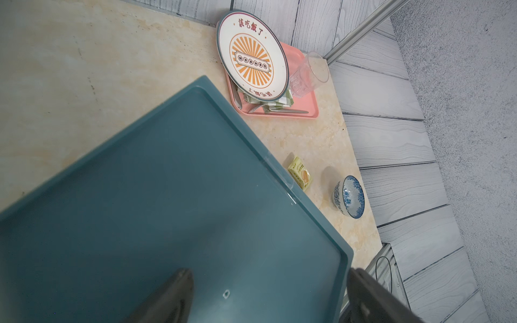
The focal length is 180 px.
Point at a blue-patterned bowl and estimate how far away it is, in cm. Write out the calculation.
Pixel: (349, 194)
Opposite edges: (340, 181), (359, 217)
Size in pixels = √((359 - 340)² + (217 - 181)²) = 41 px
True size ≈ 12.0 cm
Distance from the camera = focal length × true size / size in pixels = 180 × 12.0 / 41 = 52.7 cm
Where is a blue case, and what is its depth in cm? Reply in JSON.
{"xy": [182, 194], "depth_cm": 10.4}
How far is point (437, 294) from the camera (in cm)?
62.3
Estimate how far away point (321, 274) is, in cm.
15.1
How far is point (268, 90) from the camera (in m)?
0.450
